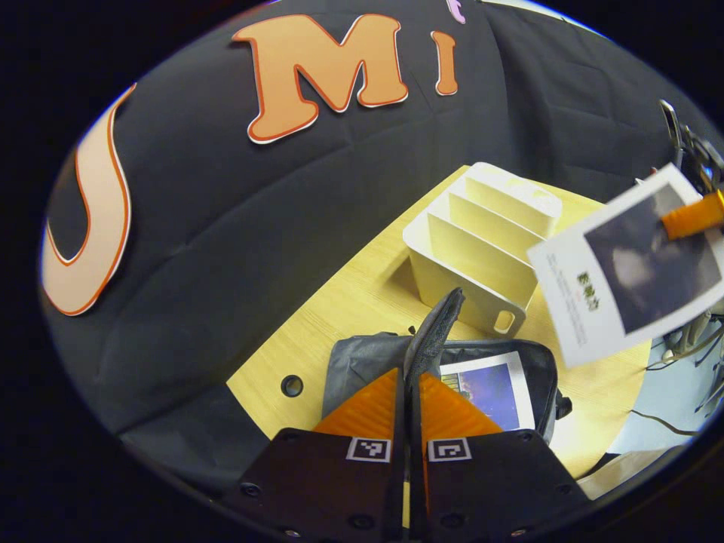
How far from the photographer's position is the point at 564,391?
0.264 metres

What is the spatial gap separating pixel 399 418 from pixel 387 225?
0.658 metres

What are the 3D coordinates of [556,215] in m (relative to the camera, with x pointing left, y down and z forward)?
(-0.411, -0.144, 0.381)

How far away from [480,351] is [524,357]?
3.08 inches

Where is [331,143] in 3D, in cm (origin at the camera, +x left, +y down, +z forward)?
(6.5, -26.0, 37.7)

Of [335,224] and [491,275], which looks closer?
[491,275]

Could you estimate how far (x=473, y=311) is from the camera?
38.9 centimetres

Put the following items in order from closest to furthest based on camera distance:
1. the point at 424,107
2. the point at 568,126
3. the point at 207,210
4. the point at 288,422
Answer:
the point at 207,210
the point at 288,422
the point at 424,107
the point at 568,126

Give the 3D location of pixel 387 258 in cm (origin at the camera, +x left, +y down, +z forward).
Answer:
(-6.5, -3.9, 61.9)

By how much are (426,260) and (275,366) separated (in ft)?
1.372

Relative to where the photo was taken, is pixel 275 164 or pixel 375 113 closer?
pixel 275 164

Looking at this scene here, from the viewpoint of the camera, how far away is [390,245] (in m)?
0.648

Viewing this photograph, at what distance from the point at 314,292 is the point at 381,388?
51.1 centimetres

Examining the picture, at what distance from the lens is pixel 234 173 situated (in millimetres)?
286

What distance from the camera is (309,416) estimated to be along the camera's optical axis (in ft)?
1.265

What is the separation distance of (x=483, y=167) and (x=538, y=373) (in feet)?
1.571

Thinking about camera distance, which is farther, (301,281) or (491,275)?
(301,281)

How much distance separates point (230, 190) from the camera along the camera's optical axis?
29.9 centimetres

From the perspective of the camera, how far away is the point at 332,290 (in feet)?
1.955

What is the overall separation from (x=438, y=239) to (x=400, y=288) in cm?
16.5

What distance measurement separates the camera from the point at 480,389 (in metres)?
0.297

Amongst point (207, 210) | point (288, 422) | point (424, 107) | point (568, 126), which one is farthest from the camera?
point (568, 126)

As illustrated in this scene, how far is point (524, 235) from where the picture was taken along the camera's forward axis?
38.5 centimetres
